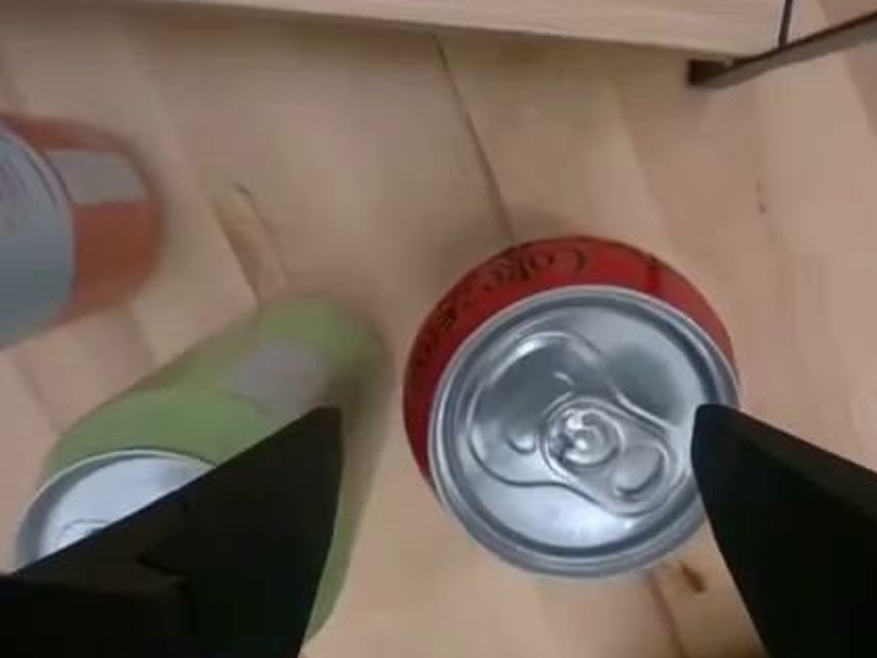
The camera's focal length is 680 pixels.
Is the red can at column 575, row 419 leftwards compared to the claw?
Nope.

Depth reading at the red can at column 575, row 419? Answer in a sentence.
The camera is separated from the red can at column 575, row 419 by 4.8 in.

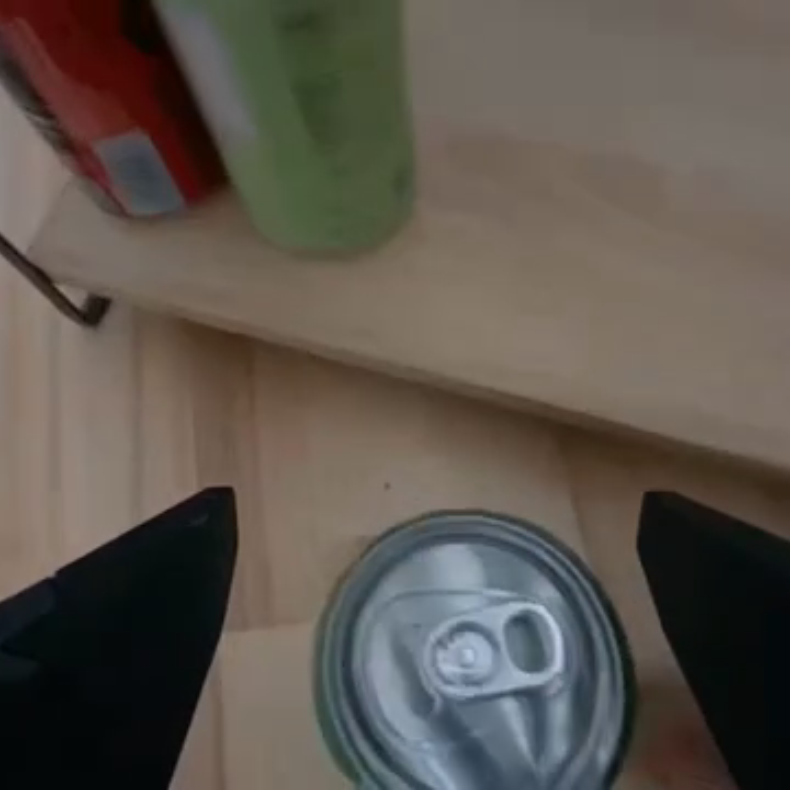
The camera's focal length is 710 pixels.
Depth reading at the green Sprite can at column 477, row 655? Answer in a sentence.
The camera is separated from the green Sprite can at column 477, row 655 by 5.0 in.

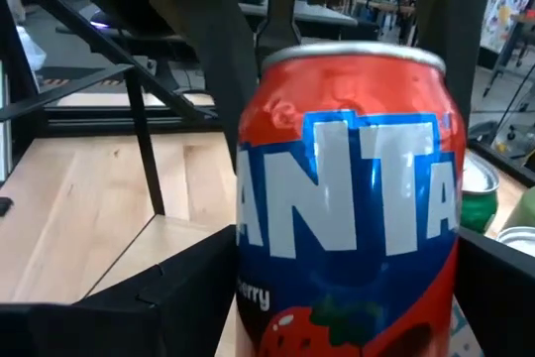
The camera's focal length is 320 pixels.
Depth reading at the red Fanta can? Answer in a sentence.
The camera is separated from the red Fanta can by 2.8 in.

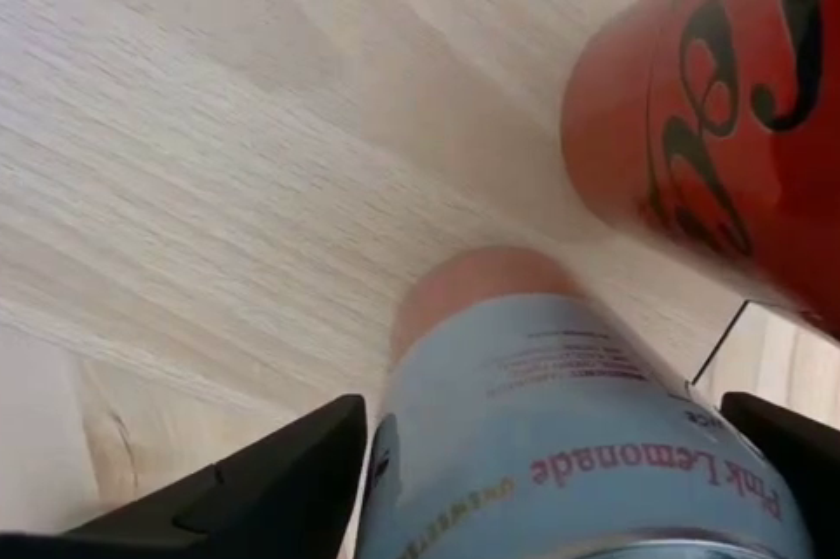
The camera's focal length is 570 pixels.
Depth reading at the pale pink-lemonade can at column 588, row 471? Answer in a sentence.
The camera is separated from the pale pink-lemonade can at column 588, row 471 by 2.7 in.

